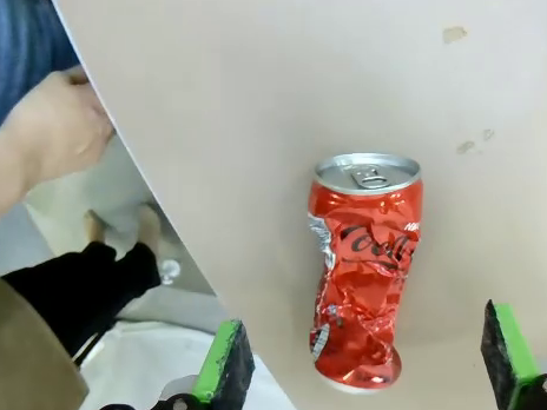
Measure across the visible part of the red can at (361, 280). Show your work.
Physical size ≈ 12.5 cm
Edge pixels: (356, 390), (367, 153)
Size in pixels = √((367 − 356)² + (390 − 153)²) = 237 px
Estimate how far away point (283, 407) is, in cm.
119.3
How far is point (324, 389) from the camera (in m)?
0.28
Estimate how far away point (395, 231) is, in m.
0.19
